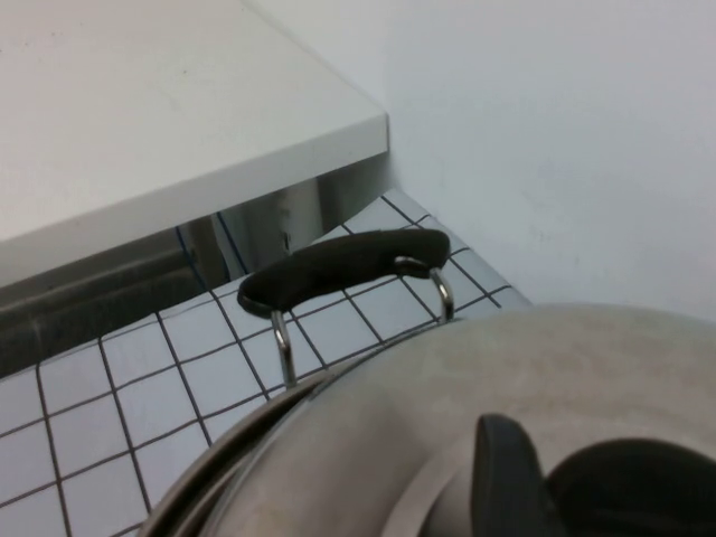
lens-to-point (484,123) distance: 0.46 m
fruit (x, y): Not found
measured distance point (587,37) to point (643,105): 0.05 m
